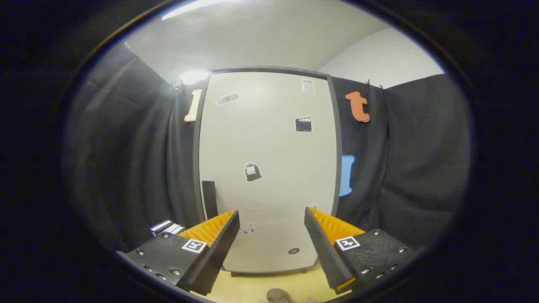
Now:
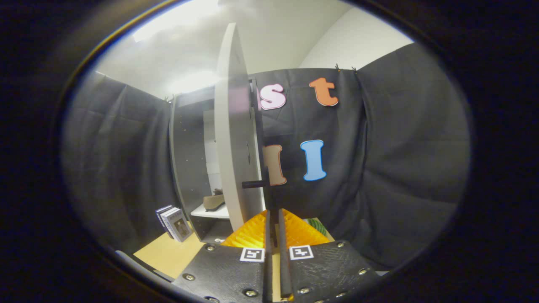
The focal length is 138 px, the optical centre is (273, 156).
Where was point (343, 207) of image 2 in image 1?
[358, 222]
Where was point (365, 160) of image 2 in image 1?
[384, 177]
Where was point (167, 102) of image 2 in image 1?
[173, 88]
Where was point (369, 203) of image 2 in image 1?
[383, 217]
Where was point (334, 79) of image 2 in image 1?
[366, 95]
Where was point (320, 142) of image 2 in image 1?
[352, 158]
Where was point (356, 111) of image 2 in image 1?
[384, 130]
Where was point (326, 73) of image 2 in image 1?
[359, 87]
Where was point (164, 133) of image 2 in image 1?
[164, 125]
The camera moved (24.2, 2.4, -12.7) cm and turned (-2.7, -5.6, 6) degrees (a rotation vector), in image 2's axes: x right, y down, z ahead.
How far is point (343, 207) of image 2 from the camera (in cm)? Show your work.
Match in image 1: (358, 222)
Lens distortion: too large to triangulate
Depth ≈ 84.4 cm
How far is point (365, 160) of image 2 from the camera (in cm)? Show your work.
Match in image 1: (384, 177)
Lens distortion: too large to triangulate
Depth ≈ 77.5 cm
